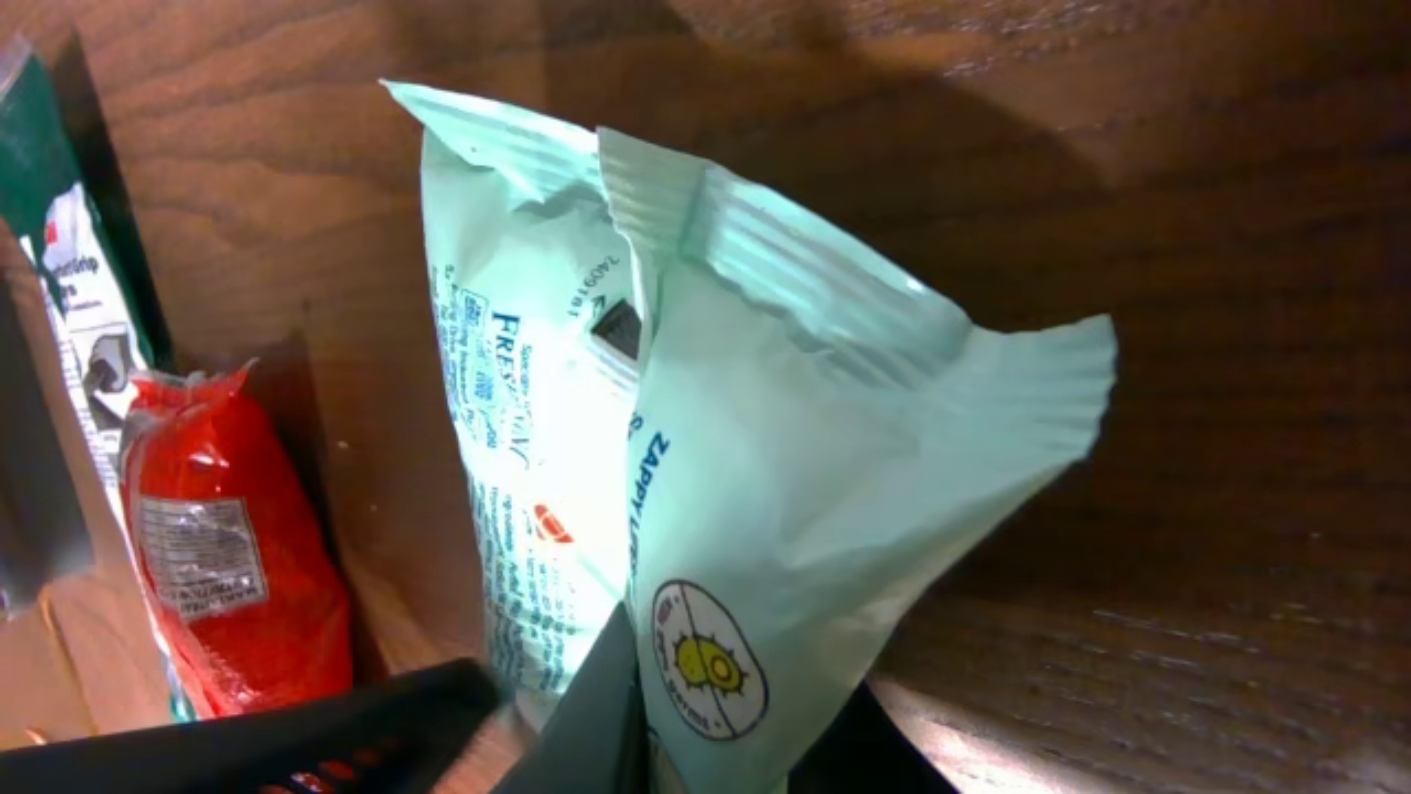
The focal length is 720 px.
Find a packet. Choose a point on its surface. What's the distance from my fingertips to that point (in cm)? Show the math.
Where the fingertips would meet: pixel (697, 656), depth ~ 9.5 cm
Packet: pixel (854, 426), depth ~ 6.6 cm
Forward = object depth - fingertip depth = 6.6 - 9.5 = -2.9 cm
Right of the fingertips ~ 1.4 cm
Down from the fingertips ~ -3.2 cm
Total distance = sqrt(forward**2 + right**2 + down**2) = sqrt((-2.9)**2 + 1.4**2 + (-3.2)**2) = 4.5 cm
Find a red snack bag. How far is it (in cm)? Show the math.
Location: (248, 596)
Opposite edges: (143, 569), (310, 507)
Apparent size = sqrt((310 - 143)**2 + (569 - 507)**2) = 178 px
Real size ~ 4.8 cm
Distance = focal length * real size / apparent size = 720 * 4.8 / 178 = 19.4 cm
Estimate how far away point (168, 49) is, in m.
0.19
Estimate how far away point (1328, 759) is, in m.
0.06
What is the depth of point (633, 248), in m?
0.08
